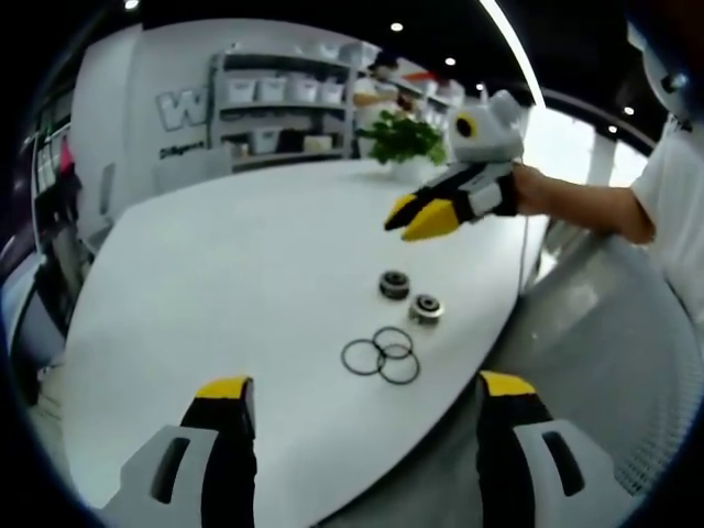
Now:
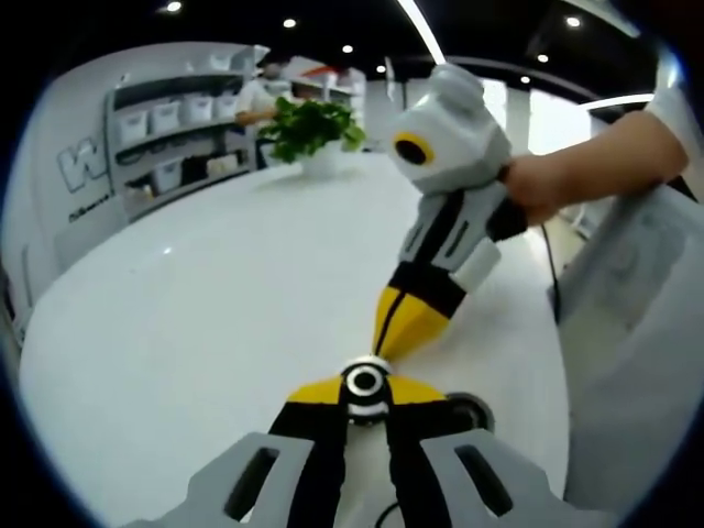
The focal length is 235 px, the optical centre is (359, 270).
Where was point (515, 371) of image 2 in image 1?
[470, 311]
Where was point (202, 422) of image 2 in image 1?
[311, 283]
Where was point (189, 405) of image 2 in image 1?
[305, 276]
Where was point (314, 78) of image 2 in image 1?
[415, 83]
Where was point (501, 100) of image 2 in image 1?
[587, 144]
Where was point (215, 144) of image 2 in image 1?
[312, 122]
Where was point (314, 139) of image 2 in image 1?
[405, 151]
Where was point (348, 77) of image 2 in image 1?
[447, 88]
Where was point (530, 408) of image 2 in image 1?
[470, 328]
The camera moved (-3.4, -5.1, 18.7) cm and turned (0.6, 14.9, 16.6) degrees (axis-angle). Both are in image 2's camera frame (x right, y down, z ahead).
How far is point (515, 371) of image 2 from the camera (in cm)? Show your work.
Same point in image 1: (470, 311)
Lens distortion: too large to triangulate
Depth: about 13.5 cm
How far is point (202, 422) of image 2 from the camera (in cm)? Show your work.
Same point in image 1: (311, 283)
Lens distortion: too large to triangulate
Depth: about 10.4 cm
